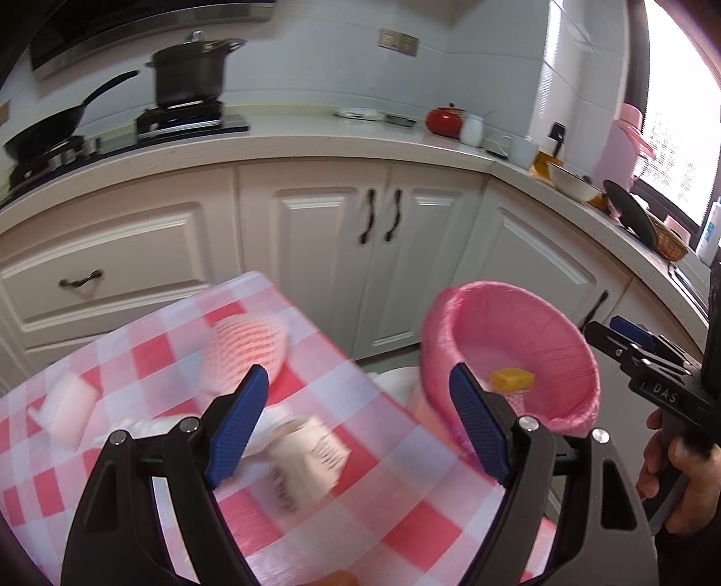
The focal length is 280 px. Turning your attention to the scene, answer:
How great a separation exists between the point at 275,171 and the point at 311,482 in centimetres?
45.2

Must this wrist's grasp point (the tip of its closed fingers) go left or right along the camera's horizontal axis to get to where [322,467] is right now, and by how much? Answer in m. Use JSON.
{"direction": "left", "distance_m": 0.028}

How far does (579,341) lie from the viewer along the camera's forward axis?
30.1 centimetres

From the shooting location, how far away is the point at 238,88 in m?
0.68

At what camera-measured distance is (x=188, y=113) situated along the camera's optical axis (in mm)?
439

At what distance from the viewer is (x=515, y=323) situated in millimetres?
392

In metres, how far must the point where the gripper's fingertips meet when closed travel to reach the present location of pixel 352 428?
0.16

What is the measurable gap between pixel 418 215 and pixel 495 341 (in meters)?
0.35

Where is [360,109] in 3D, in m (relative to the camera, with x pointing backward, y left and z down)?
(-0.829, -0.007, -0.665)

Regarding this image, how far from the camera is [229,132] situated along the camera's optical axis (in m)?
0.38

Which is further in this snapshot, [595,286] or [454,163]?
[454,163]

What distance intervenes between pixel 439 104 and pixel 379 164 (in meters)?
0.81

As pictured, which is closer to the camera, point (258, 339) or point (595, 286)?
point (258, 339)

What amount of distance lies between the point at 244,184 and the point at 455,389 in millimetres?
459

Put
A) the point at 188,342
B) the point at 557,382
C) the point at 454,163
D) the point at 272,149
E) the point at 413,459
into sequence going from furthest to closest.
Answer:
the point at 454,163, the point at 272,149, the point at 557,382, the point at 188,342, the point at 413,459

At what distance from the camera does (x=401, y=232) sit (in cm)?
65.1

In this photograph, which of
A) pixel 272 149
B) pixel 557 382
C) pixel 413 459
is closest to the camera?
pixel 413 459

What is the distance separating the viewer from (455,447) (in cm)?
24.8

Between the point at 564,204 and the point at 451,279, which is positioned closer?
the point at 564,204

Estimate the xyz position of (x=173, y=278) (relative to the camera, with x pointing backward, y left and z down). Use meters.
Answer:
(-0.465, 0.369, -0.035)

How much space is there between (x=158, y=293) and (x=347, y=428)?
0.48 m

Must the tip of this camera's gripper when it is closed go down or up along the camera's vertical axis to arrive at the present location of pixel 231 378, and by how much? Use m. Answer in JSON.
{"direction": "down", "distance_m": 0.036}

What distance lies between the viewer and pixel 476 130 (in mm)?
725

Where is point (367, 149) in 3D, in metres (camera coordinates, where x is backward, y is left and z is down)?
(-0.446, -0.015, -0.260)

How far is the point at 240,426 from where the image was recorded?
0.08 m

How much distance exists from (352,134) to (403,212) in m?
0.23

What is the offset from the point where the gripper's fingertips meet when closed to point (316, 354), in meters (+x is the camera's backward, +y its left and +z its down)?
(-0.190, 0.050, 0.034)
